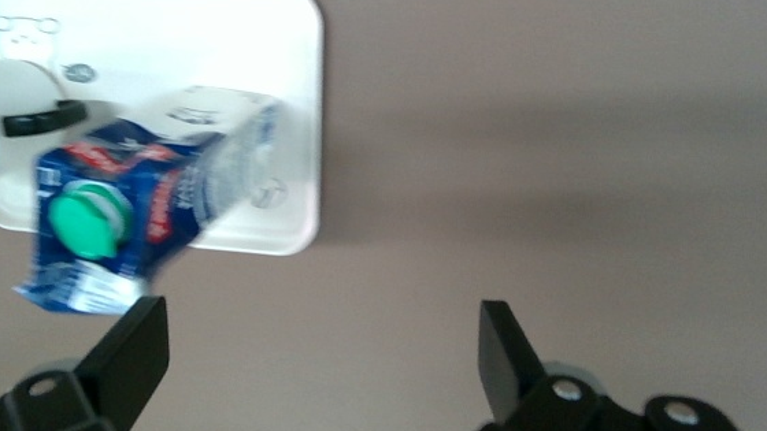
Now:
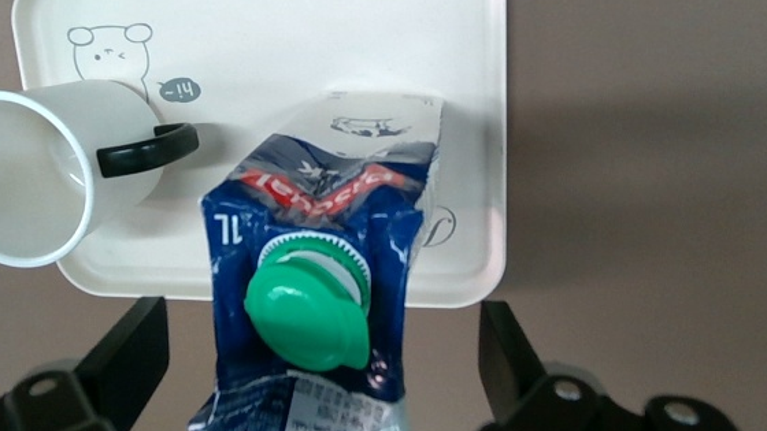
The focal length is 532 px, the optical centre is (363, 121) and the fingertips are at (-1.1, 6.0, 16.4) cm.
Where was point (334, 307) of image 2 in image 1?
[94, 223]
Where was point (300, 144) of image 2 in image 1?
[134, 126]
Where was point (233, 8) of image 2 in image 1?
[123, 15]
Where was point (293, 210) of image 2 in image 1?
[96, 168]
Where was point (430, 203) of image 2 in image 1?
[231, 174]
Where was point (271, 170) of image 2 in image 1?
[96, 143]
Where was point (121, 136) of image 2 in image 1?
[22, 107]
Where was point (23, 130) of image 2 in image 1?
out of view
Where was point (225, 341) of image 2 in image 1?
[40, 241]
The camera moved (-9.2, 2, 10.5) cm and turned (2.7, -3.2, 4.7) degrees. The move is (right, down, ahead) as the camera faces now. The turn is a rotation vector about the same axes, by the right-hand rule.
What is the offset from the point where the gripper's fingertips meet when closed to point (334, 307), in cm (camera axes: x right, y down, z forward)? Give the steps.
Same point in image 1: (94, 223)
Lens distortion: small
With the camera's turn undone = (94, 223) rotated by (-2.7, 3.2, -4.7) degrees = (138, 267)
Parallax in x = 138 - 334 = -196 px
Pixels from centre = 138 - 363 = -225 px
Depth = (focal length * move right - pixels from centre * move ahead) / parallax = (532 * (-9.2) - (-225) * 10.5) / (-196) = (-4894.4 - (-2362.5)) / (-196) = -2531.9 / (-196) = 12.9 cm
Right of the camera = (x - centre x) * depth / focal length = (334 - 363) * 12.9 / 532 = -0.7 cm
Down from the camera = (y - centre y) * depth / focal length = (307 - 121) * 12.9 / 532 = 4.5 cm
Offset = (right, down, depth) - fingertips = (-0.7, 4.5, 12.9) - (-1.1, 6.0, 16.4) = (0.4, -1.5, -3.5) cm
Is that point where the fingertips would close? no
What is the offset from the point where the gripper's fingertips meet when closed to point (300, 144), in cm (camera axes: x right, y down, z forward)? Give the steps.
Same point in image 1: (134, 126)
Lens distortion: small
With the camera's turn undone = (134, 126) rotated by (-2.7, 3.2, -4.7) degrees = (170, 168)
Parallax in x = 170 - 300 = -130 px
Pixels from centre = 170 - 363 = -193 px
Depth = (focal length * move right - pixels from centre * move ahead) / parallax = (532 * (-9.2) - (-193) * 10.5) / (-130) = (-4894.4 - (-2026.5)) / (-130) = -2867.9 / (-130) = 22.1 cm
Right of the camera = (x - centre x) * depth / focal length = (300 - 363) * 22.1 / 532 = -2.6 cm
Down from the camera = (y - centre y) * depth / focal length = (144 - 121) * 22.1 / 532 = 1.0 cm
Offset = (right, down, depth) - fingertips = (-2.6, 1.0, 22.1) - (-1.1, 6.0, 16.4) = (-1.5, -5.0, 5.7) cm
Is that point where the fingertips would close? no
